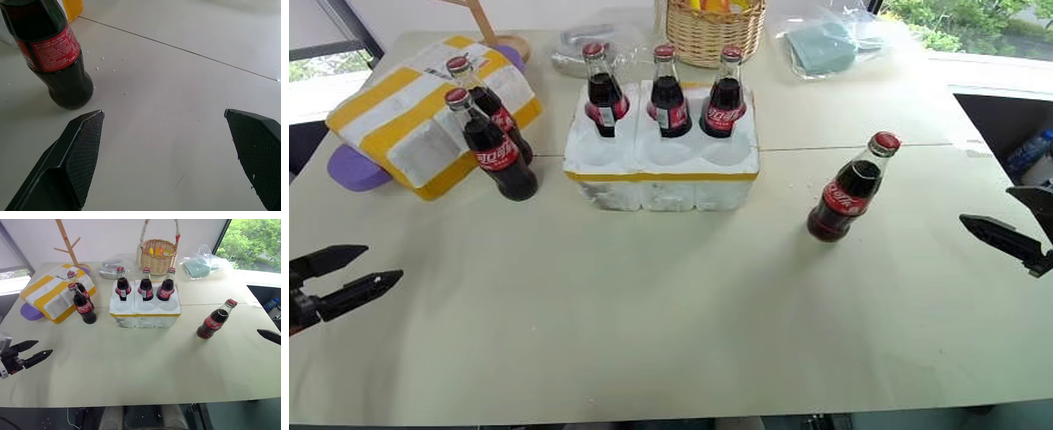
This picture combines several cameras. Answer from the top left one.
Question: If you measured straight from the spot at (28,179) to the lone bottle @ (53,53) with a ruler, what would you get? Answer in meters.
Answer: 0.129

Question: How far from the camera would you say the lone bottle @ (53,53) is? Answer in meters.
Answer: 0.155

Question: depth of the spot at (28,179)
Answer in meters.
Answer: 0.055

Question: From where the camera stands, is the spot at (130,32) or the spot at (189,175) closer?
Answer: spot at (189,175)

